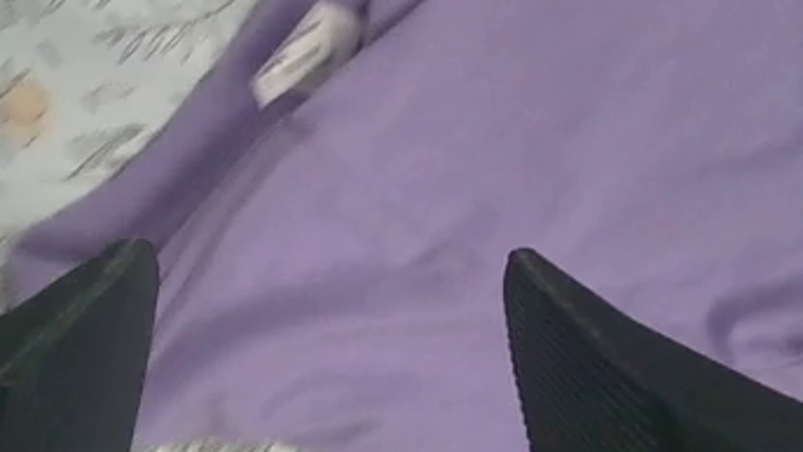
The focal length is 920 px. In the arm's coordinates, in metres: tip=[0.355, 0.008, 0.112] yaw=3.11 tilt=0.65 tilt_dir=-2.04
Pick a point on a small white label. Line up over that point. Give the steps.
Small white label: at (319, 45)
Spot straight below the gripper: (207, 116)
Error right in the picture ≈ 0.028 m
Error up in the picture ≈ 0.018 m
Picture right, in the arm's axes = (cos(yaw), sin(yaw)) = (cos(3.11), sin(3.11)) = (-1.000, 0.032)
Picture up, in the arm's axes = (-sin(yaw), cos(yaw)) = (-0.032, -1.000)
Move = error right × picture right + error up × picture up = 0.028 × (-1.000, 0.032) + 0.018 × (-0.032, -1.000) = (-0.029, -0.017) m
New position = tip + move = (0.355, 0.008) + (-0.029, -0.017) = (0.326, -0.009) m
Length of the move = √((-0.029)² + (-0.017)²) = 0.034 m
Lined up already (within 0.02 m)? 0.034 ≥ 0.02, so no
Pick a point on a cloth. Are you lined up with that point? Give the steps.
Cloth: at (684, 57)
Spot straight below the gripper: (207, 116)
Error right in the picture ≈ 0.145 m
Error up in the picture ≈ 0.009 m
Picture right, in the arm's axes = (cos(yaw), sin(yaw)) = (cos(3.11), sin(3.11)) = (-1.000, 0.032)
Picture up, in the arm's axes = (-sin(yaw), cos(yaw)) = (-0.032, -1.000)
Move = error right × picture right + error up × picture up = 0.145 × (-1.000, 0.032) + 0.009 × (-0.032, -1.000) = (-0.145, -0.004) m
New position = tip + move = (0.355, 0.008) + (-0.145, -0.004) = (0.210, 0.004) m
Length of the move = √((-0.145)² + (-0.004)²) = 0.145 m
Lined up (within 0.02 m)? 0.145 ≥ 0.02, so no
